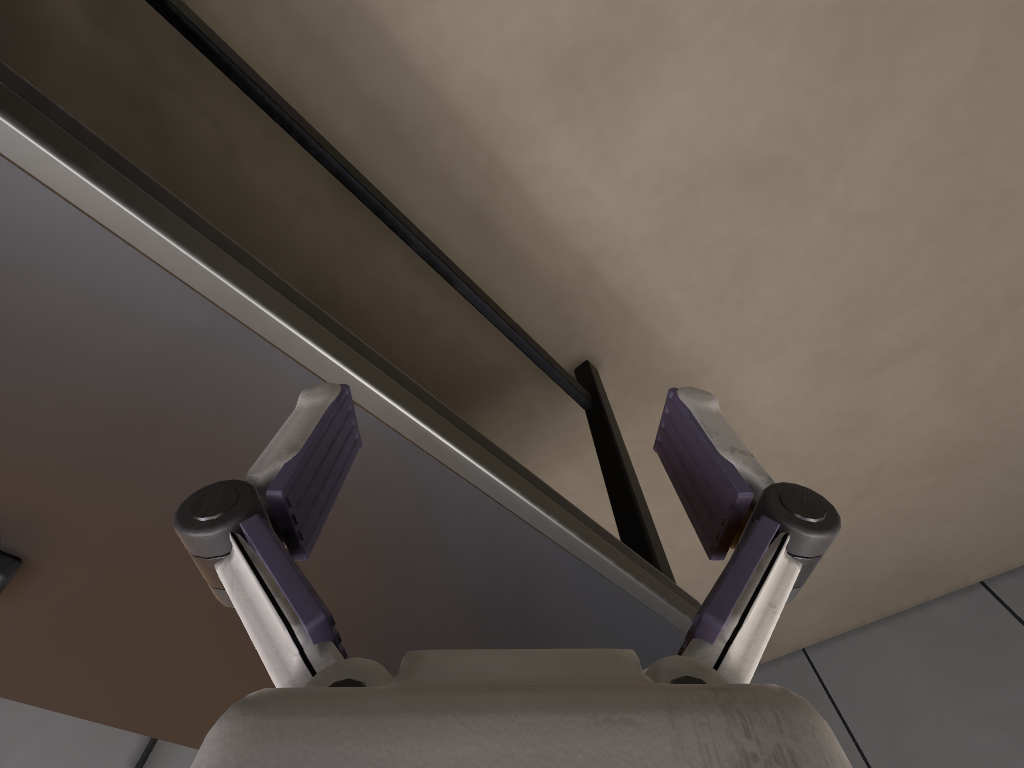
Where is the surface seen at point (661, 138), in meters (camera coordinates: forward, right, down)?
(1.044, 0.367, -0.603)

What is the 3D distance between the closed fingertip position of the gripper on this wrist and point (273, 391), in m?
0.36

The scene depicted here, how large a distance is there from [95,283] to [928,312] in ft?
6.20

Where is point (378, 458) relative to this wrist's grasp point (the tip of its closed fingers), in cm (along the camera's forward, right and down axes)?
(32.5, -14.4, 7.1)

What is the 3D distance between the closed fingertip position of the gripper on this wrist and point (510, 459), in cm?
40.7

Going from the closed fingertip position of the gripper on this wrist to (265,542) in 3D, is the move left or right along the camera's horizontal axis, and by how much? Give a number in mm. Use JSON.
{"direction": "left", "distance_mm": 46}

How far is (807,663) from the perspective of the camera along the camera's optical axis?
2.35 m

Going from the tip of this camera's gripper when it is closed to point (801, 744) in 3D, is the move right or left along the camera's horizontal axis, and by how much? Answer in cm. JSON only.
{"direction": "right", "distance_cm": 3.1}

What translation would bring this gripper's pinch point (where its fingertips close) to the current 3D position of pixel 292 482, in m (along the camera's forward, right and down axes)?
(-0.041, -0.049, 0.012)

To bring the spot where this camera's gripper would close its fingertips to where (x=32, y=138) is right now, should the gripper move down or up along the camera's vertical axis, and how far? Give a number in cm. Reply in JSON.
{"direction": "up", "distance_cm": 16.7}

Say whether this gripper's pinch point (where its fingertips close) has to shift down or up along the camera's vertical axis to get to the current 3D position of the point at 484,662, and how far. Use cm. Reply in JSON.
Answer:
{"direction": "down", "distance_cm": 2.6}

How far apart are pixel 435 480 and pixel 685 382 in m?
1.17

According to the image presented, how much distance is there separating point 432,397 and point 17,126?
35.8cm

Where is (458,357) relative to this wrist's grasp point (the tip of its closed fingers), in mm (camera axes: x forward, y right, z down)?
(1227, -171, -95)

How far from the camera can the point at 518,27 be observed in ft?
3.04

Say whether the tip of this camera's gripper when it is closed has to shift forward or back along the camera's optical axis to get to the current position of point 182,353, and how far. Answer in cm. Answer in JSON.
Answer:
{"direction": "forward", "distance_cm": 25.2}

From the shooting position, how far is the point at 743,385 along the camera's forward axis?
1.44 m

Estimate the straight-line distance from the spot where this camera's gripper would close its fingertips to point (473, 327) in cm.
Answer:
119.1

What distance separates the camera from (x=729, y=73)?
3.205 ft

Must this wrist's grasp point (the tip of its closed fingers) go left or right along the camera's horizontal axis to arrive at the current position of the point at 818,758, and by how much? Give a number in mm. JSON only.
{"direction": "right", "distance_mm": 32}
